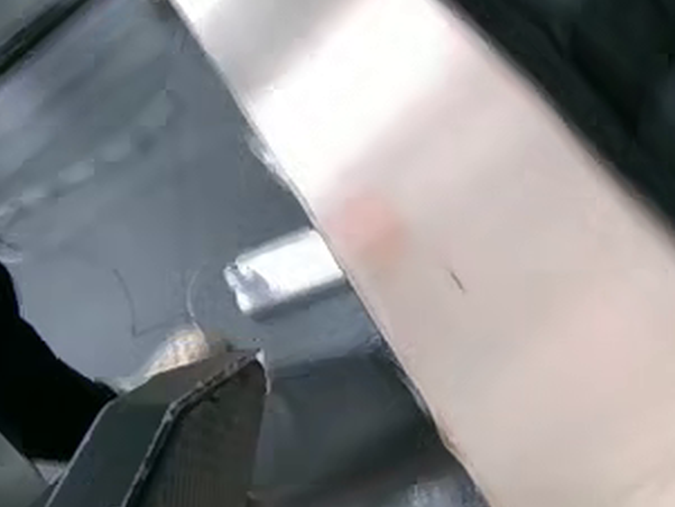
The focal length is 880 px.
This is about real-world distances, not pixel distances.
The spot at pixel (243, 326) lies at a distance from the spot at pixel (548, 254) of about 102 centimetres.
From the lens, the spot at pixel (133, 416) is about 8 centimetres away.
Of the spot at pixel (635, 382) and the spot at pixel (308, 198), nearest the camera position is the spot at pixel (635, 382).
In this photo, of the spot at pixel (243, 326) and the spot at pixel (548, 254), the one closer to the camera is the spot at pixel (548, 254).
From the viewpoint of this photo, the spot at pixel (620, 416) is 24 centimetres away.
